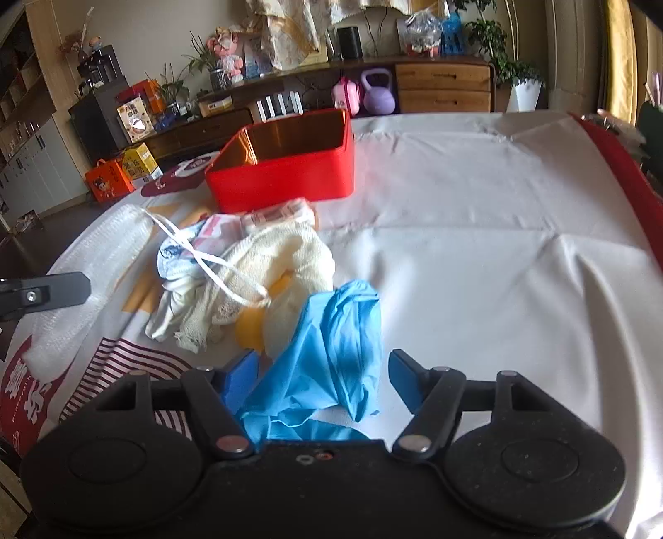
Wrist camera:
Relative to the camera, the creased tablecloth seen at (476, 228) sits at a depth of 265mm.
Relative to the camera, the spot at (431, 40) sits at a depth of 1131mm.
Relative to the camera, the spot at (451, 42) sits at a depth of 1230mm.
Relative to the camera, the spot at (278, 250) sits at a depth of 231mm.
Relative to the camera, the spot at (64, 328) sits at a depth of 126mm.
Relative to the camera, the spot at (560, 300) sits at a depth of 195mm.
